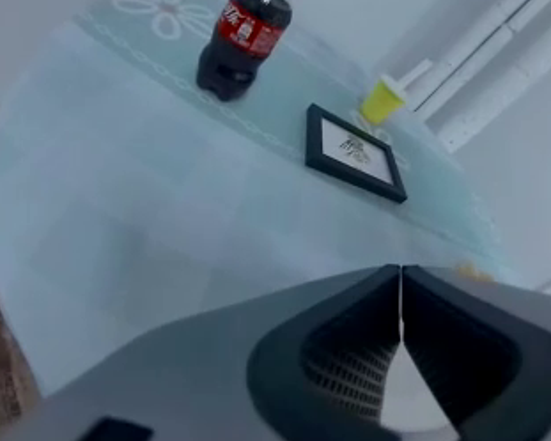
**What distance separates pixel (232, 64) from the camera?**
24.2 cm

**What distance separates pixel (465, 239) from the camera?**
37.6 cm

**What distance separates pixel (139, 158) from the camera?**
20.9 cm

